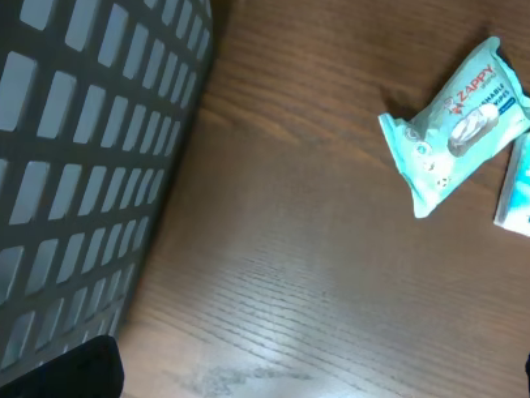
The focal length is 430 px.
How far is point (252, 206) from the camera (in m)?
0.349
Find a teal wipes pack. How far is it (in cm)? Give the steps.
Pixel: (481, 112)
Edges: (398, 169), (518, 83)
Apparent span = √((518 - 398)² + (169 - 83)²) = 148 px
Real span ≈ 10.3 cm
Depth = focal length · real span / apparent span = 430 · 10.3 / 148 = 29.9 cm
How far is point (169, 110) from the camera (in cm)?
28.7
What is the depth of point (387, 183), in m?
0.340
